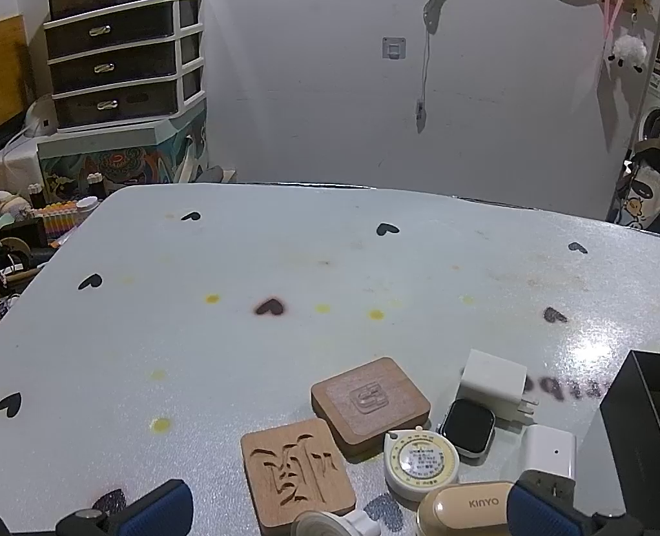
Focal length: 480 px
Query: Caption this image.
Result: Small items gathered on a white tabletop
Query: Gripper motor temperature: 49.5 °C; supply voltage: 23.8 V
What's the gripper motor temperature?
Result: 49.5 °C
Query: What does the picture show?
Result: A white table with dark heart marks holds wooden blocks, a round tape measure, white plug adapters and other small items, with gripper fingers at the bottom edge and a drawer unit behind.
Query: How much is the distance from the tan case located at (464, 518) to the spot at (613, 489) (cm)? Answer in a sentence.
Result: The distance separating the tan case located at (464, 518) and the spot at (613, 489) is roughly 14.4 centimetres.
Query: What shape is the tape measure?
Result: The tape measure is round.
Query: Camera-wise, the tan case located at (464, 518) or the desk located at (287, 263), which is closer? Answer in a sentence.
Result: Of the desk located at (287, 263) and the tan case located at (464, 518), the one nearer the lens is the tan case.
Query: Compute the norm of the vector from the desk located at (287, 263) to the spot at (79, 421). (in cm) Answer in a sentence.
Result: The desk located at (287, 263) and the spot at (79, 421) are 26.6 centimetres apart.
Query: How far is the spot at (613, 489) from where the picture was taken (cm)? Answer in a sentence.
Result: The distance from the camera to the spot at (613, 489) is 28.7 centimetres.
